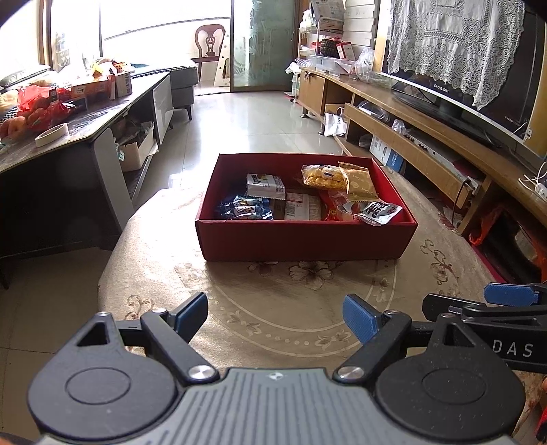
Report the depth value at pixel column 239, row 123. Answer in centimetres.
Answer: The camera is 155.6cm from pixel column 239, row 123.
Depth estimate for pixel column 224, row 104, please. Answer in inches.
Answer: I'd say 77.1in.
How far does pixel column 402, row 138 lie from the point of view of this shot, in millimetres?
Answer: Depth: 661mm.
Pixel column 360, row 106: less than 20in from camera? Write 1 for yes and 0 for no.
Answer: 0
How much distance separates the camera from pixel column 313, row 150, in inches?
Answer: It's about 49.6in away.
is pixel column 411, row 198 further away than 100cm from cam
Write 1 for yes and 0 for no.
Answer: 0
